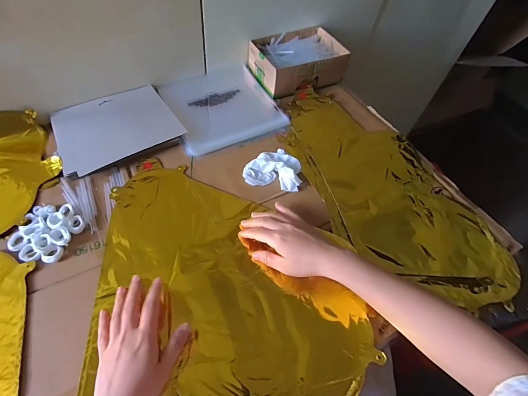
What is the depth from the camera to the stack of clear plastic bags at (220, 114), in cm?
63.8
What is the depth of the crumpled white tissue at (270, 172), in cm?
53.1
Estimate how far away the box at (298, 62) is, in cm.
68.1
